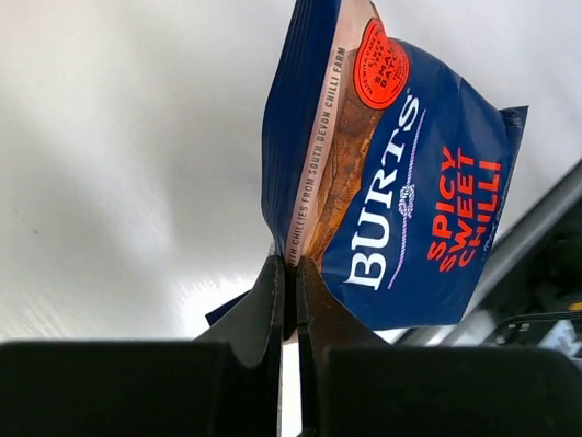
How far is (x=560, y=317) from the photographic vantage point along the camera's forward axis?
0.38 m

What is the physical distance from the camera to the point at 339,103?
133 millimetres

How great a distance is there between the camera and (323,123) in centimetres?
13.1

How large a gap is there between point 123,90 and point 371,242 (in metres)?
0.20

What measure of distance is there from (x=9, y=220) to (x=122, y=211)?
2.43 inches

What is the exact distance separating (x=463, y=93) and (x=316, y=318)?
0.448 feet

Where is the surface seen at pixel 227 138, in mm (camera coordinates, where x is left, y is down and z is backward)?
(44, -56, -298)

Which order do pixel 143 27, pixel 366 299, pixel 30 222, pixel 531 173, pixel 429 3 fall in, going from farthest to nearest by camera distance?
pixel 531 173, pixel 429 3, pixel 143 27, pixel 30 222, pixel 366 299

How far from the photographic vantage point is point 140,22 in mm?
281

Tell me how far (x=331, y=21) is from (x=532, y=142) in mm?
353

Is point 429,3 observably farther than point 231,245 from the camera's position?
Yes

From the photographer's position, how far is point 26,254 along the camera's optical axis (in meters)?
0.25

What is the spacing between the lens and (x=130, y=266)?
273 millimetres

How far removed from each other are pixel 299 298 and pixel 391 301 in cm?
8.5

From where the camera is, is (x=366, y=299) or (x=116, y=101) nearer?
(x=366, y=299)

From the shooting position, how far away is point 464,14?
377 mm

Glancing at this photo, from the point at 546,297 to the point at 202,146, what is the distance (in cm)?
33.2

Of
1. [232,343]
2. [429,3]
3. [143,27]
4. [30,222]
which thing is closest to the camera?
[232,343]

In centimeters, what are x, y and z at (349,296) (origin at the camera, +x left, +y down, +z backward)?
(-2.2, 3.0, -16.2)

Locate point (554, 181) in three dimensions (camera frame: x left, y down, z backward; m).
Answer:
(-0.258, -0.037, -0.410)

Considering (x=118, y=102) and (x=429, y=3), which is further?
(x=429, y=3)

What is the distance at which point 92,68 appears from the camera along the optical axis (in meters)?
0.27

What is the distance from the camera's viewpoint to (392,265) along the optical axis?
0.17 m
